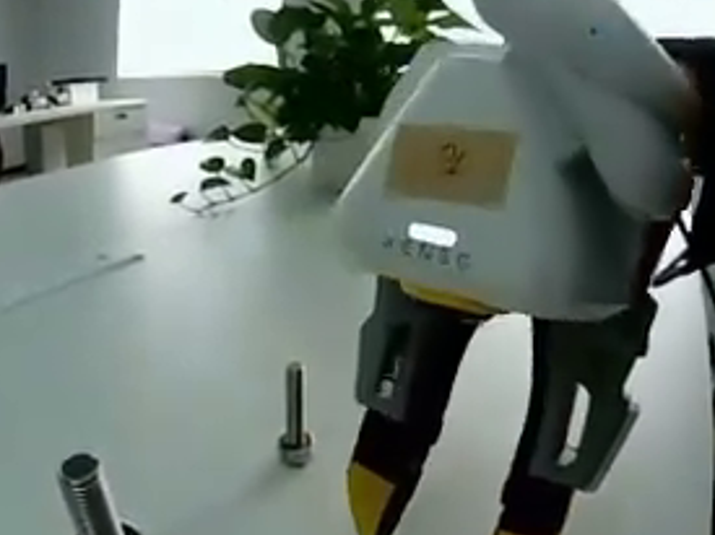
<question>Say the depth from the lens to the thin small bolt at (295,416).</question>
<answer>Approx. 28.1cm</answer>
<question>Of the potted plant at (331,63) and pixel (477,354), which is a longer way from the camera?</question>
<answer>The potted plant at (331,63)</answer>
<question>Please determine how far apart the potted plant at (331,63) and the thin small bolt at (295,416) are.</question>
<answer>Approx. 64.5cm</answer>
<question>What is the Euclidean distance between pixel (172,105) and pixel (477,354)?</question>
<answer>Approx. 353.2cm</answer>
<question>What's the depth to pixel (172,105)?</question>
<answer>Approx. 347.0cm</answer>
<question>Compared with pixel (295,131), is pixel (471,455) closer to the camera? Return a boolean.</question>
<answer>True</answer>
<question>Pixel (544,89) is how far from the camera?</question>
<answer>Approx. 9.6cm</answer>
